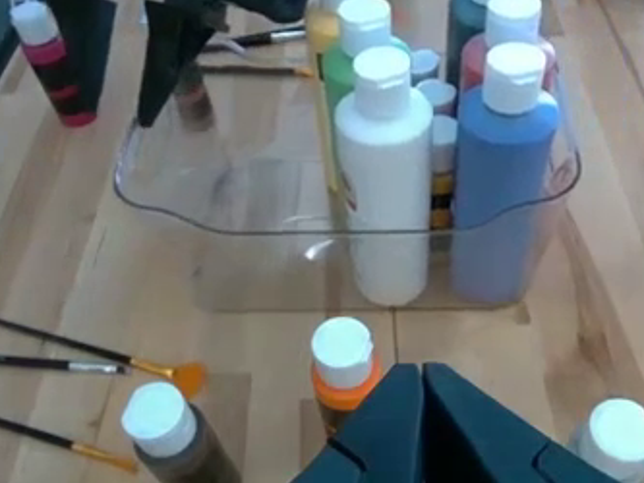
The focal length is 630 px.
From the camera's view, which way should the white cap at (157, 418) be slid if it is meant to get closer to the white-capped small paint bottle at (614, 441) sideways: left or right?
Answer:
right
If I drag the white-capped small paint bottle at (614, 441) straight away from the white cap at (157, 418), which way does it move in the image, left or right?
Answer:
right
